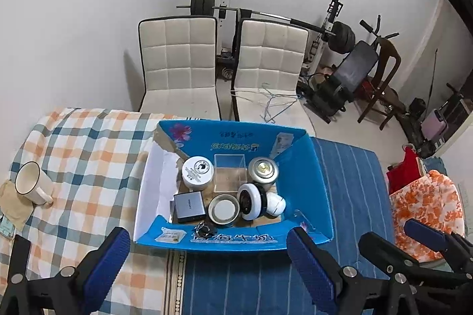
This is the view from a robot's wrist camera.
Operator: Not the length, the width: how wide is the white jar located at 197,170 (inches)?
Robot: 2.7 inches.
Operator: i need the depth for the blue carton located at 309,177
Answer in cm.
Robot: 38.1 centimetres.
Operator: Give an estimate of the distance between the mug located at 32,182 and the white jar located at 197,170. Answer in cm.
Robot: 43.2 centimetres.
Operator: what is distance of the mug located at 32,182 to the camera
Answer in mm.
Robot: 383 millimetres.
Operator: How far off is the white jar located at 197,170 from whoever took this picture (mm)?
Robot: 431 millimetres.
